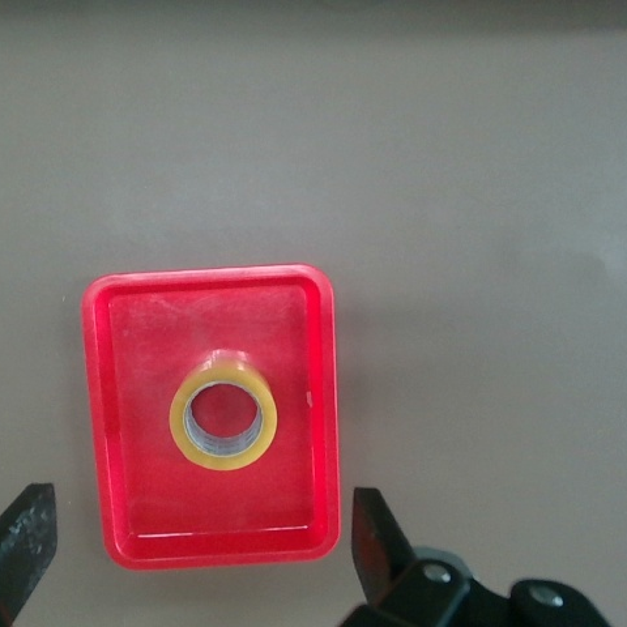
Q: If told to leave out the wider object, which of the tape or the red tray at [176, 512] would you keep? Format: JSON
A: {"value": "the tape"}
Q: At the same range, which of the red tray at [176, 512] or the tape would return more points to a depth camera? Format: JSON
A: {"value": "the red tray"}
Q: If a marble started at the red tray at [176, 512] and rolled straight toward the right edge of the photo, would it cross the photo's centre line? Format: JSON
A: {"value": "yes"}
